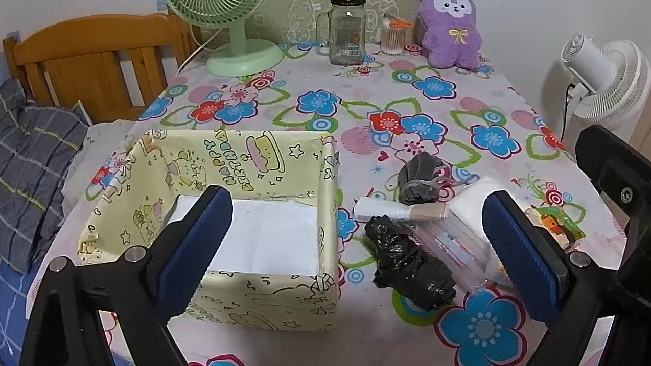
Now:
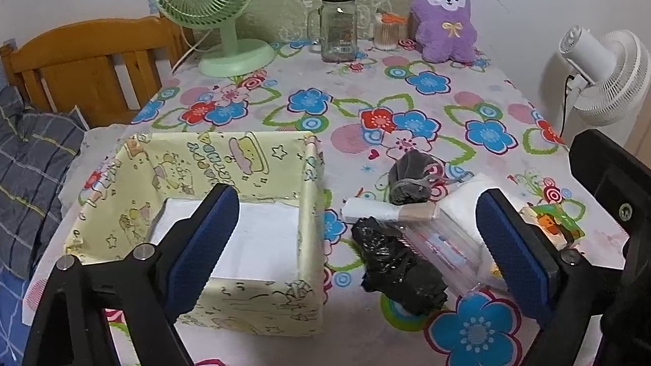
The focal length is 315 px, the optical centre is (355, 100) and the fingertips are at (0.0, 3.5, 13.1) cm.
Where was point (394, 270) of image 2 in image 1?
[407, 267]
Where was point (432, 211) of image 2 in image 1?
[442, 211]
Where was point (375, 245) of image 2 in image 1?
[388, 242]
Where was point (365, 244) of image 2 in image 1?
[379, 241]
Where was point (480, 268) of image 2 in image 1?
[488, 266]
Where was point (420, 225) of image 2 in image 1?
[430, 224]
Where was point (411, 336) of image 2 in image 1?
[422, 331]
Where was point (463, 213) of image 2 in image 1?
[470, 214]
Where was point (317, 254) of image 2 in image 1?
[335, 250]
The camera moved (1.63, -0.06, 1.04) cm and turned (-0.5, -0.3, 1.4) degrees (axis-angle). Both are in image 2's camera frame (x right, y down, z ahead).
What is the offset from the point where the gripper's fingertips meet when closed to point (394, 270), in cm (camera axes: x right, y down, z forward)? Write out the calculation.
In image 1: (407, 267)
Lens distortion: too large to triangulate
Depth by eye ≈ 22.9 cm
Right of the camera ≈ 3.2 cm
Down from the camera ≈ 13.9 cm
Offset = (right, down, depth) − fingertips = (3.2, 13.9, 22.9) − (0.0, 3.5, 13.1) = (3.2, 10.4, 9.8) cm
Is that point where the fingertips would close? no
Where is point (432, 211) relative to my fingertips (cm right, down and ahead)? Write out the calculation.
In image 1: (442, 211)
Lens distortion: too large to triangulate
Depth by eye ≈ 26.7 cm
Right of the camera ≈ 7.0 cm
Down from the camera ≈ 10.1 cm
Offset = (right, down, depth) − fingertips = (7.0, 10.1, 26.7) − (0.0, 3.5, 13.1) = (7.0, 6.6, 13.6) cm
Is that point where the fingertips would close? no
